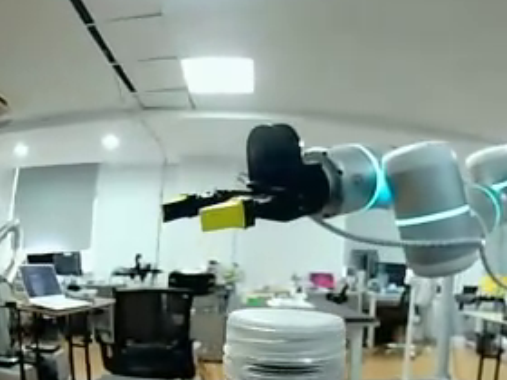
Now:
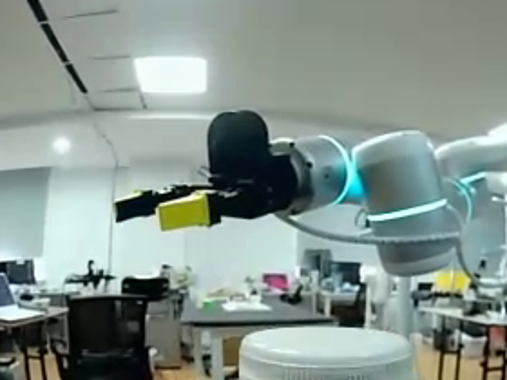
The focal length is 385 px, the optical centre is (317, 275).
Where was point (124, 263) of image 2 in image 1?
[171, 257]
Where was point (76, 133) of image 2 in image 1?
[125, 130]
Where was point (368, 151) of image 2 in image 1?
[395, 160]
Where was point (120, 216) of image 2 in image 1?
[167, 216]
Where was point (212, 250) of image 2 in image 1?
[260, 248]
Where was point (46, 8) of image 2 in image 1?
[91, 11]
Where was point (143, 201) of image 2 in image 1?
[187, 204]
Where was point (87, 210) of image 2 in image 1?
[136, 205]
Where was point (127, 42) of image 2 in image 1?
[173, 44]
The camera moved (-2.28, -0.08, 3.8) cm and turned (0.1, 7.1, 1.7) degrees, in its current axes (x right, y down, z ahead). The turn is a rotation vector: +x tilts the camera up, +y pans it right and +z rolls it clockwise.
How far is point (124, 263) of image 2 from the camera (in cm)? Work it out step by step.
In image 1: (171, 257)
Lens distortion: too large to triangulate
Depth ≈ 357.0 cm
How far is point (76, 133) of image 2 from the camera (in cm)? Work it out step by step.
In image 1: (125, 130)
Lens distortion: too large to triangulate
Depth ≈ 275.0 cm
